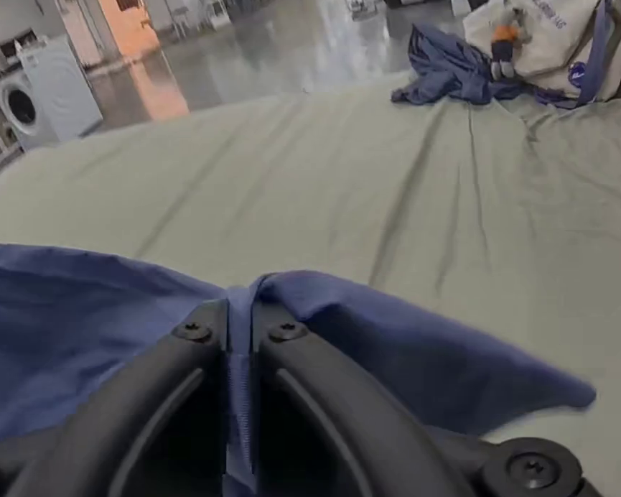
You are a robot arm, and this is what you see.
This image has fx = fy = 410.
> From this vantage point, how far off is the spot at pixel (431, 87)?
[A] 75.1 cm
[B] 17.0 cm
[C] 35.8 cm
[A] 75.1 cm
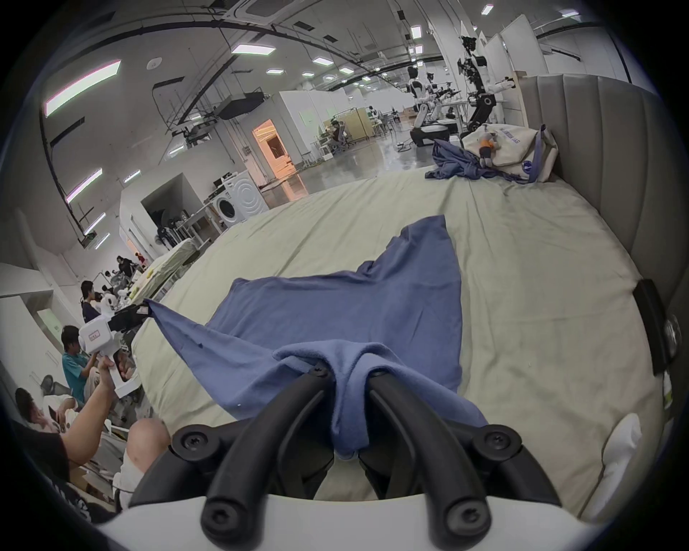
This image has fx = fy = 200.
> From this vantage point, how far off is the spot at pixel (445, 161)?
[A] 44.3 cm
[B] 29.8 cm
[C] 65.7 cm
[C] 65.7 cm
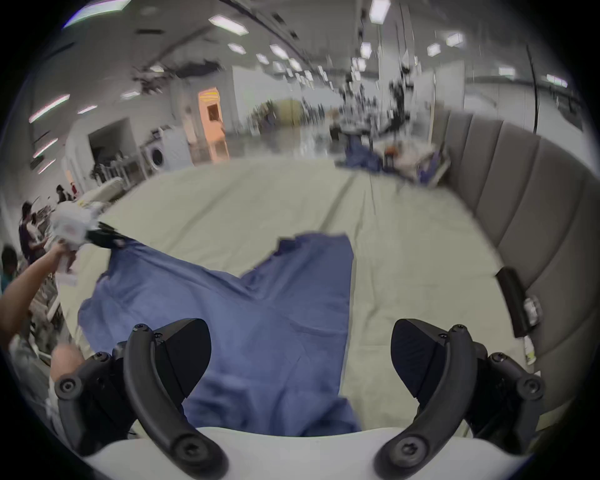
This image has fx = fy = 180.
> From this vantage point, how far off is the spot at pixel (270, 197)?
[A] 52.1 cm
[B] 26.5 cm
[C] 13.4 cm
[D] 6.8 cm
[A] 52.1 cm
